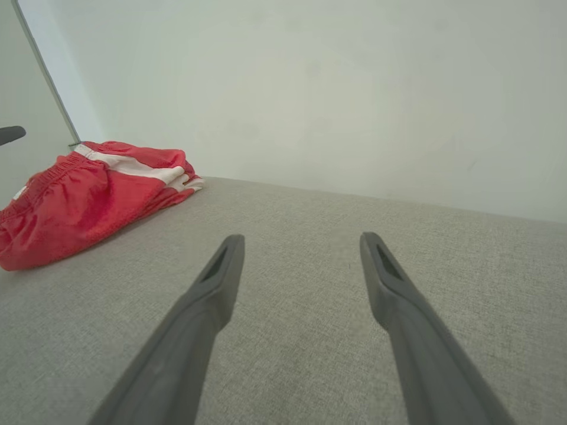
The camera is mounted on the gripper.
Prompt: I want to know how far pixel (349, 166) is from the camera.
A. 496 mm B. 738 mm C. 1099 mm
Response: A

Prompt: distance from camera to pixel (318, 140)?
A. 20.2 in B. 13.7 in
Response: A

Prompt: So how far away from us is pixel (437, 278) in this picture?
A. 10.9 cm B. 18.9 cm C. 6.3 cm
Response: B

